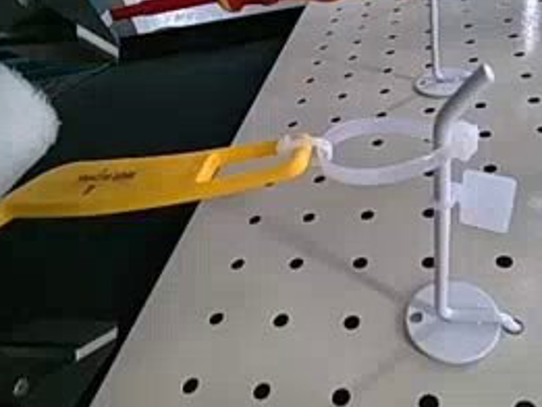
Input: Please tell me the depth of the white hook @ 441,212 as seen from the camera. A rough figure will do.
Output: around 0.12 m
Input: What is the distance between the camera and the surface at 472,391? A rough figure will do.
Output: around 0.14 m
Input: Less than 0.31 m from the camera: is that where the surface at 133,200 is? Reply YES or NO.
Output: YES
Input: Which one's nearer, the surface at 275,241 or the surface at 104,260?
Output: the surface at 275,241
Input: Tell me the distance from the camera to the surface at 158,38. A rough figure will do.
Output: around 0.53 m
